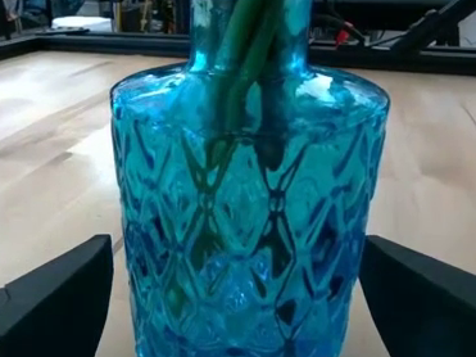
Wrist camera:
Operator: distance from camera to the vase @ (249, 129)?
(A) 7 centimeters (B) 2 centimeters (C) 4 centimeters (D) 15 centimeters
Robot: (A) 7 centimeters
